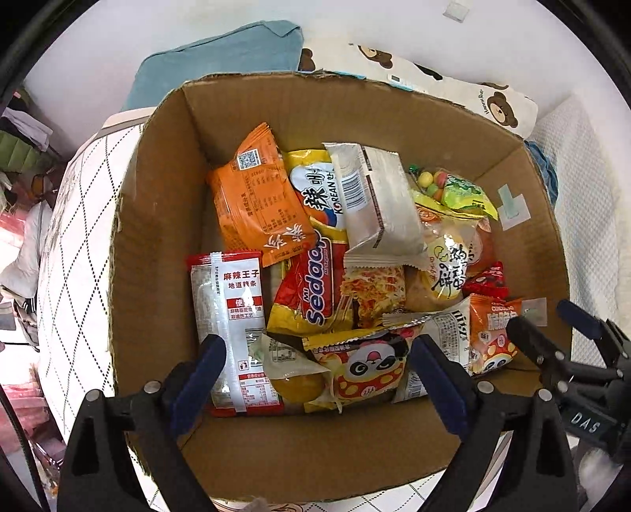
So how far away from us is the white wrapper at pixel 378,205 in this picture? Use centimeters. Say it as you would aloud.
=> fifteen centimetres
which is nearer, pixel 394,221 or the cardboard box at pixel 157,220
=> the cardboard box at pixel 157,220
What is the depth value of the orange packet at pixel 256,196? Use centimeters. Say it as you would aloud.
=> sixteen centimetres
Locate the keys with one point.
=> no keys in view
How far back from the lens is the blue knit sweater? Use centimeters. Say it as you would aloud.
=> no blue knit sweater in this image
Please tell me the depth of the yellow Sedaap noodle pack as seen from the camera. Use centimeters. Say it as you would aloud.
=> sixteen centimetres
